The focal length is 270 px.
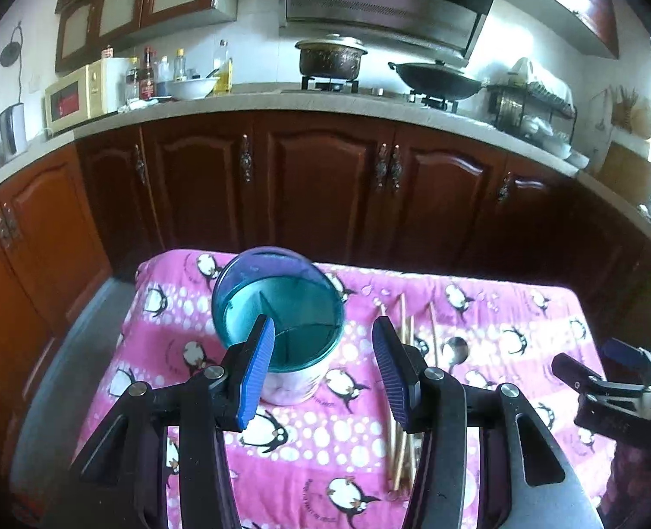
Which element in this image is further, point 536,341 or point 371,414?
point 536,341

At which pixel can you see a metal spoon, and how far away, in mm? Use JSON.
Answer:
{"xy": [455, 351], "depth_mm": 339}

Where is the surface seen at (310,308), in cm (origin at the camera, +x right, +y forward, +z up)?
(-1.5, 27.0, -4.5)

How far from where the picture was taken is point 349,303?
37.3cm

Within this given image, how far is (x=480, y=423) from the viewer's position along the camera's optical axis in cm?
6.4

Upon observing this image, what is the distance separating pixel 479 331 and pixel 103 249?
4.641 ft

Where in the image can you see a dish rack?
[528,108]

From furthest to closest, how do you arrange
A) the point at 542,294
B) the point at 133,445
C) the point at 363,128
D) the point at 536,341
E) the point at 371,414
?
the point at 363,128
the point at 542,294
the point at 536,341
the point at 371,414
the point at 133,445

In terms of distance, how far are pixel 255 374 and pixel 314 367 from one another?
13.1 centimetres

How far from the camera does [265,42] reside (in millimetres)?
885

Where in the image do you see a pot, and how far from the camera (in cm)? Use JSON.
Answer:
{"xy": [330, 58], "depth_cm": 66.4}

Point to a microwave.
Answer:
[80,97]

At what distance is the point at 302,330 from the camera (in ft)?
0.817

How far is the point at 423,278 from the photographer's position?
39.1cm

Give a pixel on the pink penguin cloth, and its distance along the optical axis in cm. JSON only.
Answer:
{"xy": [317, 448], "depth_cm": 23.2}

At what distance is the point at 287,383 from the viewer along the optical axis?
0.213 metres

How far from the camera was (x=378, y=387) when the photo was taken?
11.70 inches

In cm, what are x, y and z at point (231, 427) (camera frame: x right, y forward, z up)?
(-2.8, 6.5, -4.9)

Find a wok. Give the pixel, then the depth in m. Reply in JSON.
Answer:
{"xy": [438, 80], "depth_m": 0.697}

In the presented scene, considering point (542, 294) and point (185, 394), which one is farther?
point (542, 294)

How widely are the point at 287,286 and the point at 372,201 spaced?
0.591 meters

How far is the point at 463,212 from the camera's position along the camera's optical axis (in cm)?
80.2
